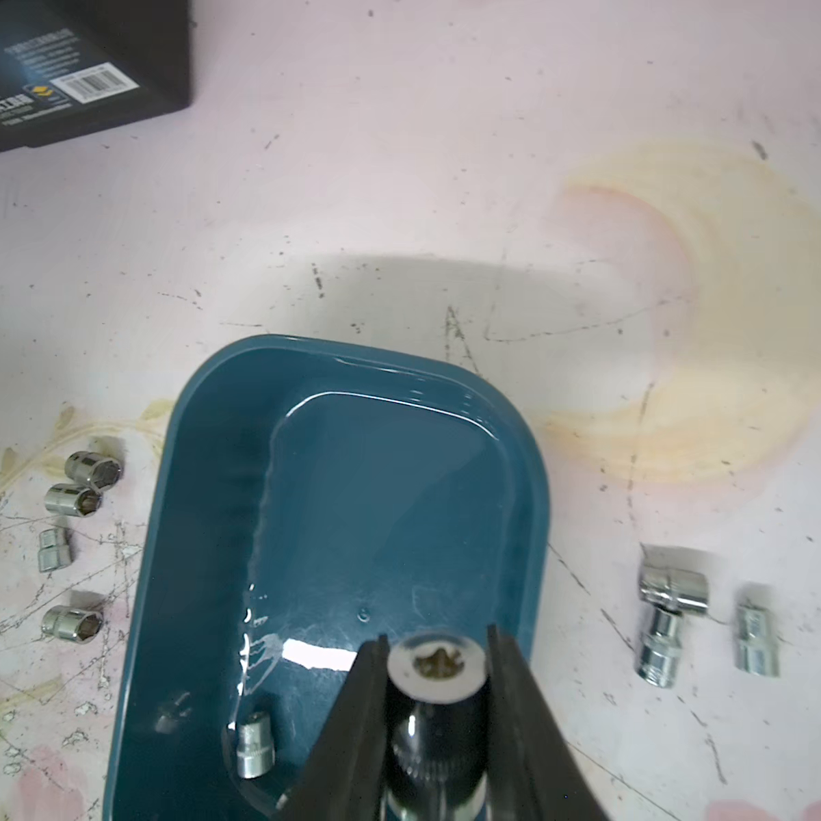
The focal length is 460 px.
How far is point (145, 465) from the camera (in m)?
0.29
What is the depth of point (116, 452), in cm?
29.2
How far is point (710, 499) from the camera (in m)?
0.21
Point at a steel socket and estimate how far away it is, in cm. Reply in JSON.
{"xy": [438, 666], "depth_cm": 8.1}
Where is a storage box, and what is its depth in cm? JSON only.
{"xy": [206, 498], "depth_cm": 21.8}
